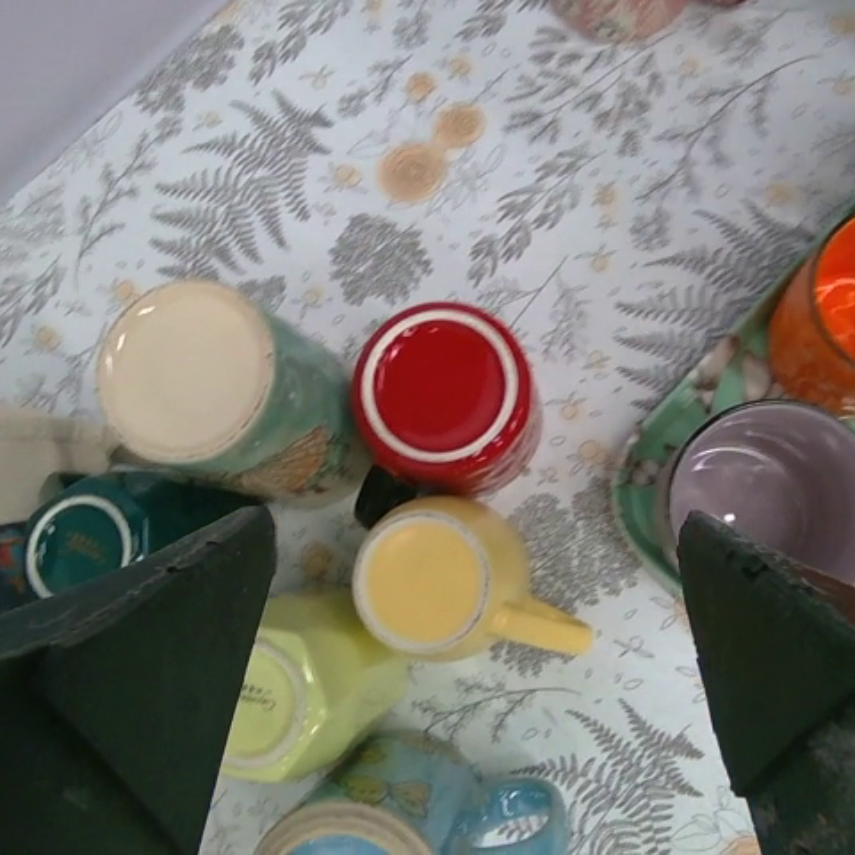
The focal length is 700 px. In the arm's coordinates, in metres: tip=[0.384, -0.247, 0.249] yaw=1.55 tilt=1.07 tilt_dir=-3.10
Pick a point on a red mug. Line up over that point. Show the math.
Red mug: at (444, 390)
Where the gripper would land: (515, 551)
Error right in the image: about -0.030 m
Error up in the image: about 0.069 m
Image right, in the arm's axes = (cos(yaw), sin(yaw)) = (cos(1.55), sin(1.55)) = (0.021, 1.000)
Image up, in the arm's axes = (-sin(yaw), cos(yaw)) = (-1.000, 0.021)
Move = error right * image right + error up * image up = -0.030 * (0.021, 1.000) + 0.069 * (-1.000, 0.021) = (-0.070, -0.029) m
New position = tip + move = (0.384, -0.247) + (-0.070, -0.029) = (0.314, -0.276) m
Distance to move = sqrt((-0.070)^2 + (-0.029)^2) = 0.076 m
Lined up already (within 0.02 m)? 0.076 >= 0.02, so no
